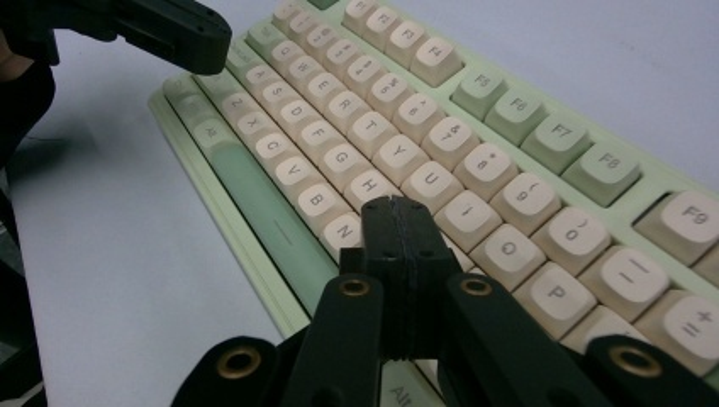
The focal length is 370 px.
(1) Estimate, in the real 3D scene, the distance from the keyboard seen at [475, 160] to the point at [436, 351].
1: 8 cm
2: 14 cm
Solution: 1
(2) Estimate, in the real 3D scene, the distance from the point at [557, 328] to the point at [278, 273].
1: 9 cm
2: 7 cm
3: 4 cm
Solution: 1
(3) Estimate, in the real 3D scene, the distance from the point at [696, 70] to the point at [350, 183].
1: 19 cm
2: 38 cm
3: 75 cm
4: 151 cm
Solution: 1
